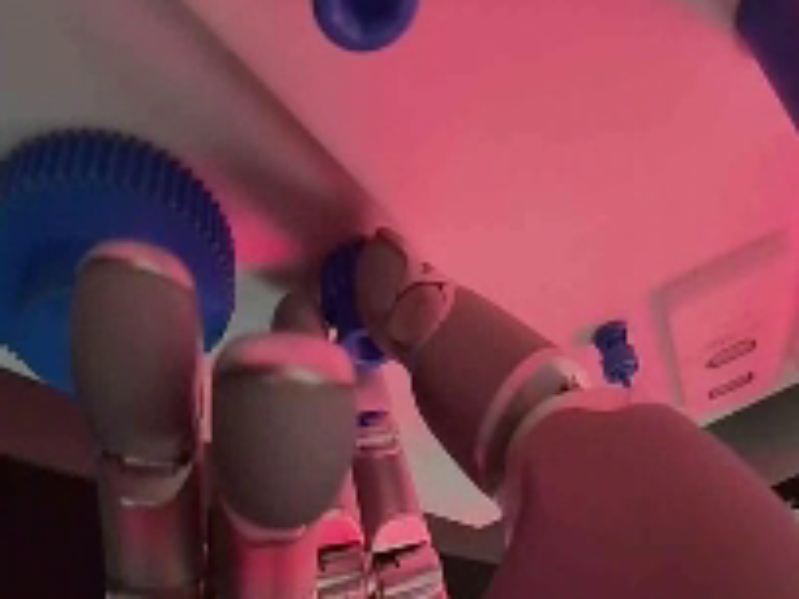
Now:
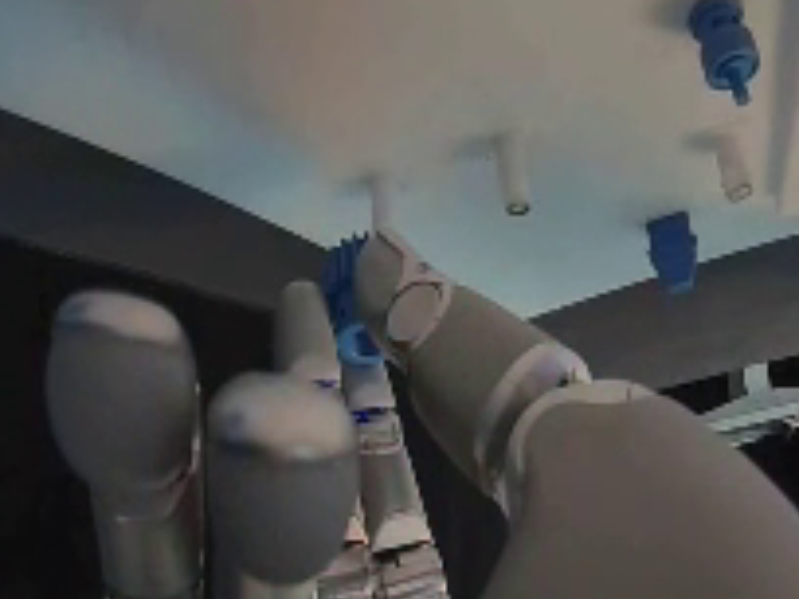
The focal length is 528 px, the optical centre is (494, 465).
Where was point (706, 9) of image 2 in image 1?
[602, 334]
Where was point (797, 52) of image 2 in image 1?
[670, 338]
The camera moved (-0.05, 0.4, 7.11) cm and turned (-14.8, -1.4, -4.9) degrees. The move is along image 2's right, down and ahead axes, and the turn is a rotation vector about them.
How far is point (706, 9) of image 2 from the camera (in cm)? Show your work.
Same point in image 1: (602, 334)
Lens distortion: too large to triangulate
Estimated depth ~ 10.0 cm
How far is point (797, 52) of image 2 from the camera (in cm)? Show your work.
Same point in image 1: (670, 338)
Lens distortion: too large to triangulate
Estimated depth ~ 10.9 cm
